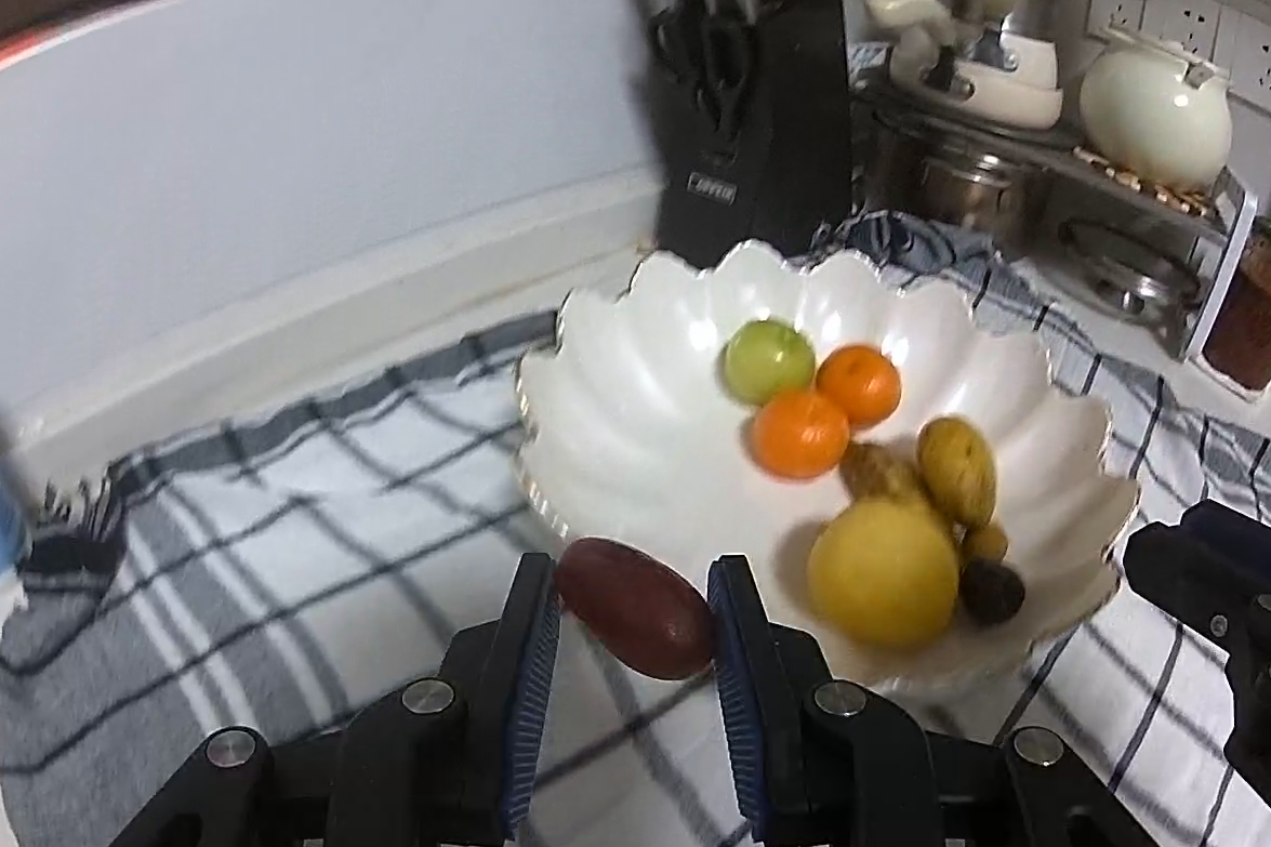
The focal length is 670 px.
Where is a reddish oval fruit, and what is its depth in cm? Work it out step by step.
Location: (637, 605)
Edge pixels: (605, 648), (666, 567)
Size in the image = sqrt((666 - 605)^2 + (648 - 567)^2) = 101 px
True size: about 1.8 cm
Distance = focal length * true size / size in the image = 670 * 1.8 / 101 = 11.9 cm
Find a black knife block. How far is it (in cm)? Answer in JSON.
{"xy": [781, 189], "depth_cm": 46.2}
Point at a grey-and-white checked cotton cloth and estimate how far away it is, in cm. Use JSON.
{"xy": [289, 566], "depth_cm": 27.8}
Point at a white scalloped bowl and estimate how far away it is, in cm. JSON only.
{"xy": [637, 453], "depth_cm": 33.0}
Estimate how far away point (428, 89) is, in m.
0.369
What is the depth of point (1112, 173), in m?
0.433
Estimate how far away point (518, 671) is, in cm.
8.3
